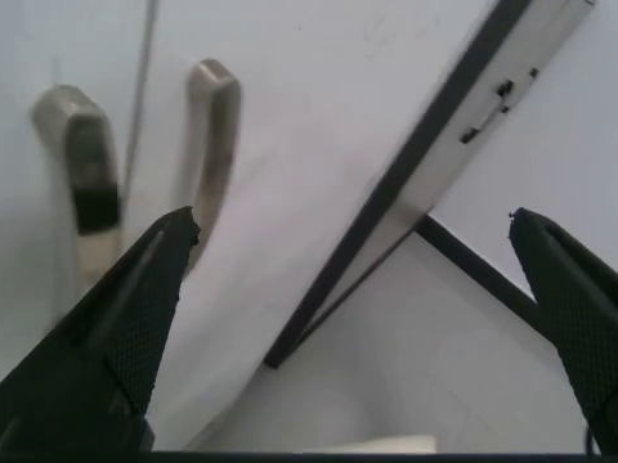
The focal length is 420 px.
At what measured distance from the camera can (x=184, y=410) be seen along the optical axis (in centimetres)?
49.2

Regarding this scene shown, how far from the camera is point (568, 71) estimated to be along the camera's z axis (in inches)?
36.64

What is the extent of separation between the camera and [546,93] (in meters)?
0.972

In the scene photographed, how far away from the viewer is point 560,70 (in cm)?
93.4

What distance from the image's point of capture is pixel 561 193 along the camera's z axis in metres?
1.044
